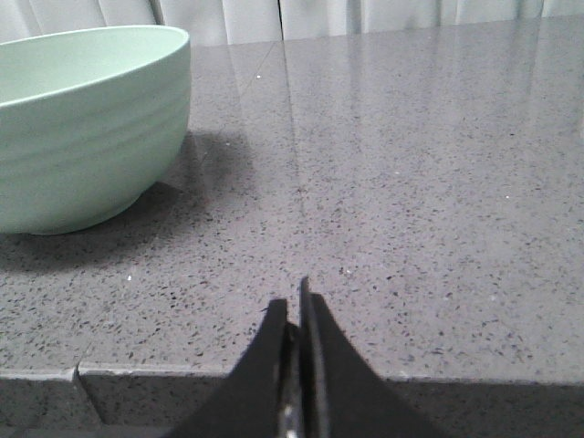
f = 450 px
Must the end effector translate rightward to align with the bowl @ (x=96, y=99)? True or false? False.
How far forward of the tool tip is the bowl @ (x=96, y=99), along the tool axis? 11.5 centimetres.
